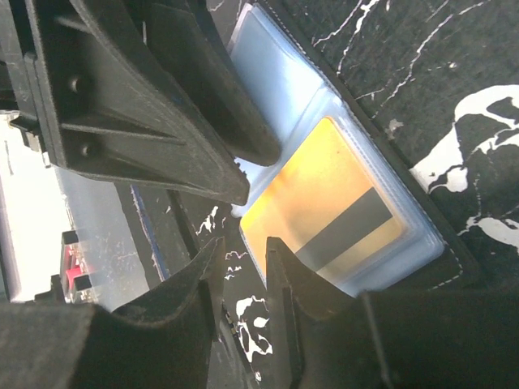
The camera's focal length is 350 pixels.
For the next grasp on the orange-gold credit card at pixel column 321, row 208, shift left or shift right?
right
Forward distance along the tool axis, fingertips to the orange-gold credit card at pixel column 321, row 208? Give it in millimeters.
roughly 13 mm
